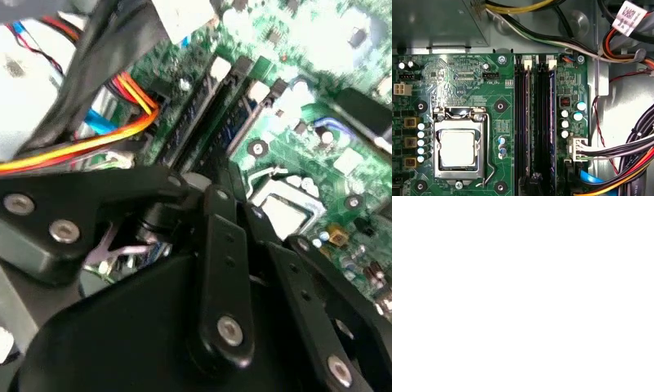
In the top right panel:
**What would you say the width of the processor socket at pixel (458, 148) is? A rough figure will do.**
5 centimeters

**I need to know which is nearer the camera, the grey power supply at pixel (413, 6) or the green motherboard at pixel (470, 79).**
the grey power supply

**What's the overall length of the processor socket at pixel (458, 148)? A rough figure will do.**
7 centimeters

